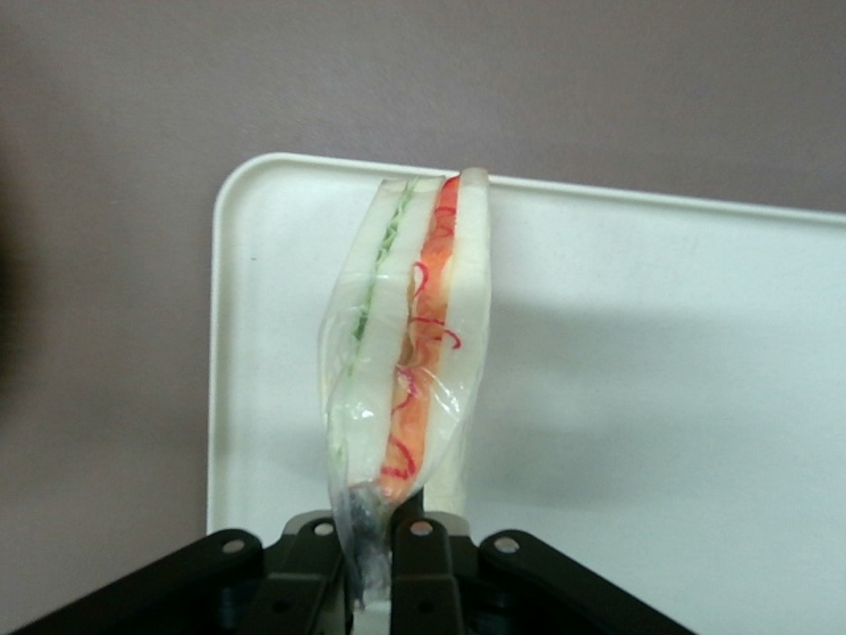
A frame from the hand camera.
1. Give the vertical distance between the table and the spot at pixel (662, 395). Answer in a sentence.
Relative to the table, the height of the spot at pixel (662, 395) is 0.0 in.
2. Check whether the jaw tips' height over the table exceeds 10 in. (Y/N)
N
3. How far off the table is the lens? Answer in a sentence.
The lens's height over the table is 10.1 in.
